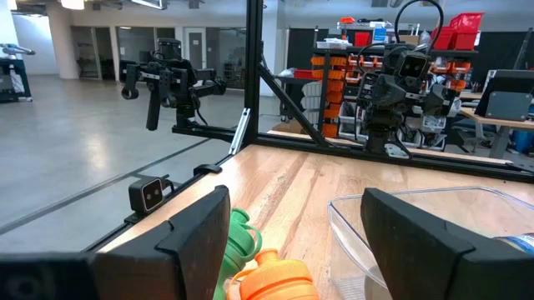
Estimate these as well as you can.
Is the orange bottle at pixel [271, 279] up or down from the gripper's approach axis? Go down.
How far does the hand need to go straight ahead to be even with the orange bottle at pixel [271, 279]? I'd say 22 mm.
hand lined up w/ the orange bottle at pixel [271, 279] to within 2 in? No.
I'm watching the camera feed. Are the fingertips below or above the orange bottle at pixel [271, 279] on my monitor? In the photo, the fingertips are above the orange bottle at pixel [271, 279].
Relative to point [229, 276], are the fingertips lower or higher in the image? In the image, the fingertips appear higher than point [229, 276].
